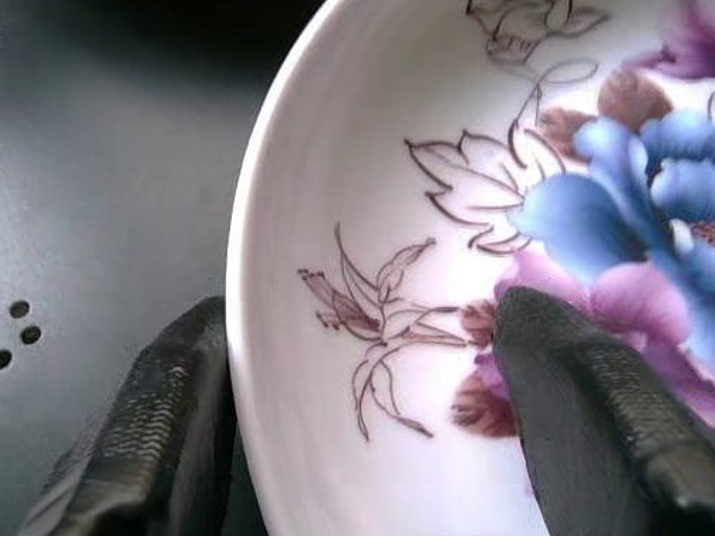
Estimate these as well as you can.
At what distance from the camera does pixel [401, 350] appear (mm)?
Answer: Pixel [401, 350] sits about 114 millimetres away.
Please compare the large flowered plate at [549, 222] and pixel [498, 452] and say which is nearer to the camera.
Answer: Pixel [498, 452] is nearer.
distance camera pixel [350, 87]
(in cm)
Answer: 11.1 centimetres.
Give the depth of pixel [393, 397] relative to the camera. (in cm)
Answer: It's 11.0 centimetres away.
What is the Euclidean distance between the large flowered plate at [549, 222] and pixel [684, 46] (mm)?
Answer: Roughly 53 millimetres.
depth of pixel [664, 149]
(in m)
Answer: Roughly 0.134 metres from the viewpoint.
